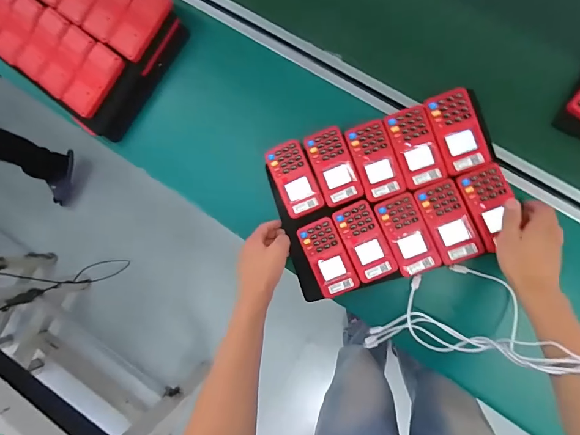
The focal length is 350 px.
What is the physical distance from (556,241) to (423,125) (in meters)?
0.242

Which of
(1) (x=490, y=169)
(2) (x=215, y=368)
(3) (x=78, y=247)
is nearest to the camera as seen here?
(2) (x=215, y=368)

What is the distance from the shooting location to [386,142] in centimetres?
53.9

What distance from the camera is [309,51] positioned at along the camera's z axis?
583 millimetres

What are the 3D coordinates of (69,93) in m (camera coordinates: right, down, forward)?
(-0.371, -0.210, 0.589)

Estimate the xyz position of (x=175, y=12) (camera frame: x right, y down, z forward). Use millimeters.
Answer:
(-191, -343, 584)

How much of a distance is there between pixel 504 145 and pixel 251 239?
412 millimetres

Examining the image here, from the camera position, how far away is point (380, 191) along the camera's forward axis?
54.0 centimetres

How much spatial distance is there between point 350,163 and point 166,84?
1.208 ft

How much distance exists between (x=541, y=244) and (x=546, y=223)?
40 mm

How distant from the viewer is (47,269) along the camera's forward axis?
146.8cm

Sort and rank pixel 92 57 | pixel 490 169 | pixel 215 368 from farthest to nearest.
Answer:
pixel 92 57, pixel 490 169, pixel 215 368

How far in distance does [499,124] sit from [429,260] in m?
0.234

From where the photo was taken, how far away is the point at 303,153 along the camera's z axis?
0.567 metres

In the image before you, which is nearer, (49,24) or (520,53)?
(520,53)

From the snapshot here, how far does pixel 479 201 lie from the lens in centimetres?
51.9

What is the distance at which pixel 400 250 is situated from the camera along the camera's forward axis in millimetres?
537

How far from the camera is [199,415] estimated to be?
15.22 inches

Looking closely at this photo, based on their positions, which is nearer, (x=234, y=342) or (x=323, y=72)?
(x=234, y=342)

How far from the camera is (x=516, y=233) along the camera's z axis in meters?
0.459

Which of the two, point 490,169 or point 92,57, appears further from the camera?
point 92,57

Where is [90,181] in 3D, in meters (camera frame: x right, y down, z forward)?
(-0.866, -0.156, 1.521)

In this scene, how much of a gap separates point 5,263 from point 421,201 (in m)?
1.502
